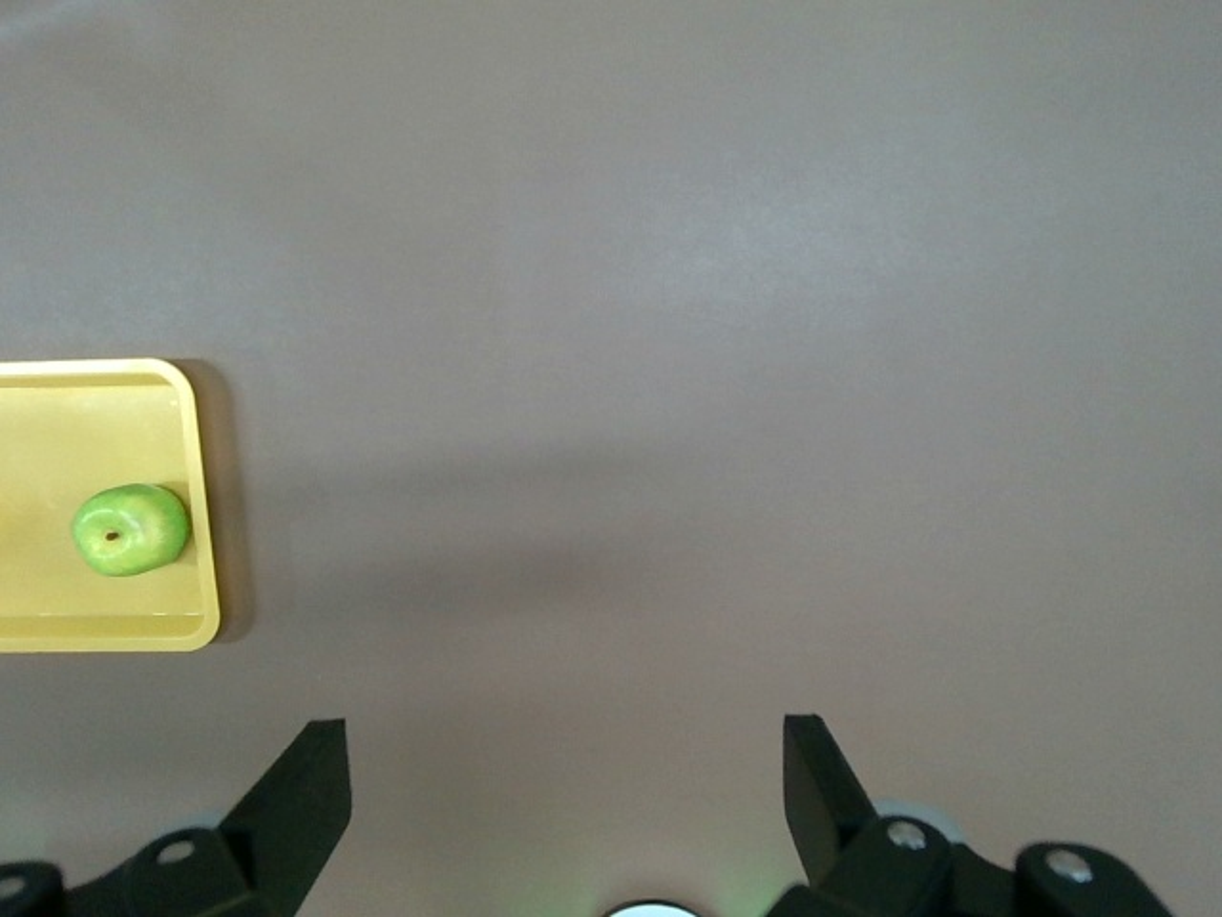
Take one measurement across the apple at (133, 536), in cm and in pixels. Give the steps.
Actual size ≈ 7.5 cm
Edges: (117, 488), (145, 571)
Apparent size = √((145 − 117)² + (571 − 488)²) = 88 px
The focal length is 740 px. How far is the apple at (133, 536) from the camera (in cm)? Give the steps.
Distance from the camera = focal length × actual size ÷ apparent size = 740 × 7.5 ÷ 88 = 63.1 cm
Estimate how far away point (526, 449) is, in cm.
65.1
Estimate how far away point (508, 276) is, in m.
0.627
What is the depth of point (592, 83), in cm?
59.8
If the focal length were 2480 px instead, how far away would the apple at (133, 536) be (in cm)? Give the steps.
Distance from the camera = focal length × actual size ÷ apparent size = 2480 × 7.5 ÷ 88 = 211.4 cm
